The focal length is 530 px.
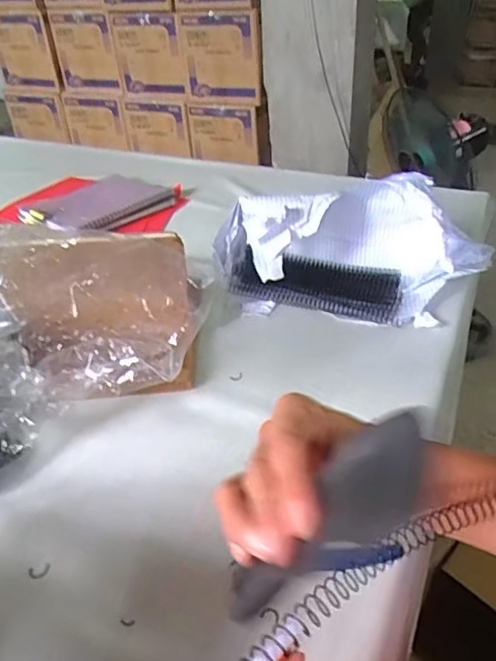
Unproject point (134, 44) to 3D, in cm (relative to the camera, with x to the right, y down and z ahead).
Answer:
(-36.7, -92.8, 171.0)

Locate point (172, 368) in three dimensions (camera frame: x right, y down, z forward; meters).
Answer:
(-0.064, 0.032, 0.462)

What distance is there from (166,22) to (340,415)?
1703 mm

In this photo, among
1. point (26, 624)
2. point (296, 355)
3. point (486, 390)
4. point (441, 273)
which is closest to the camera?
point (26, 624)

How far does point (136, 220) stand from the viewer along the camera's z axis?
35.30 inches

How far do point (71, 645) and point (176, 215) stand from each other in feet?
2.196

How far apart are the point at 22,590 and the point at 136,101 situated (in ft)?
5.740

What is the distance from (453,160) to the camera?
1.497 m

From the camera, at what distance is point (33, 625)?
37.5 cm

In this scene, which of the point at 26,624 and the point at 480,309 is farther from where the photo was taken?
the point at 480,309

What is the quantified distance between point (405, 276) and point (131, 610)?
503 mm

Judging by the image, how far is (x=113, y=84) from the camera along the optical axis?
6.009 ft

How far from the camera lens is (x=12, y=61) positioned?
6.290 feet

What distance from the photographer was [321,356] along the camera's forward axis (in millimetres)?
591

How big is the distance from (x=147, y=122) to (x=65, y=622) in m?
1.766

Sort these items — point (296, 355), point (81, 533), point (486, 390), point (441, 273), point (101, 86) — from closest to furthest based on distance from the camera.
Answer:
1. point (81, 533)
2. point (296, 355)
3. point (441, 273)
4. point (486, 390)
5. point (101, 86)

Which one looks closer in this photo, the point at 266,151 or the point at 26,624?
the point at 26,624

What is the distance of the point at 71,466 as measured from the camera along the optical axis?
487mm

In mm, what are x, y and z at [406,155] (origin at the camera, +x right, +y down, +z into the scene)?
(453, -501, 1495)

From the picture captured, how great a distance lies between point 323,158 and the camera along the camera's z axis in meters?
1.495

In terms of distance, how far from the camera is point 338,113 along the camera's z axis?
141.7 centimetres

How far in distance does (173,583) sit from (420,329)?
380mm
